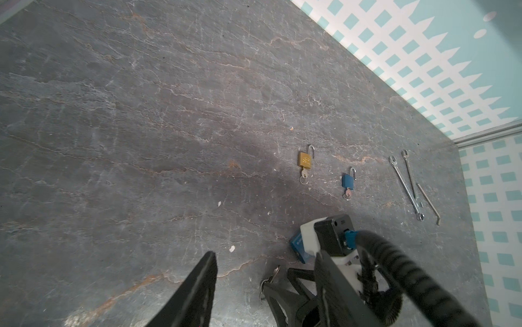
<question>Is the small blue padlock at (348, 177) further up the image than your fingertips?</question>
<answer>Yes.</answer>
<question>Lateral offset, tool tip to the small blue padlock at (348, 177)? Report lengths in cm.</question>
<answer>From here, 18 cm to the right.</answer>
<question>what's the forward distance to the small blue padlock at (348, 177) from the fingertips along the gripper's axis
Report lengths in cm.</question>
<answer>Something like 26 cm.</answer>
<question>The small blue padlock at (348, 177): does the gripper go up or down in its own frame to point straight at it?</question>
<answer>Shift down.</answer>
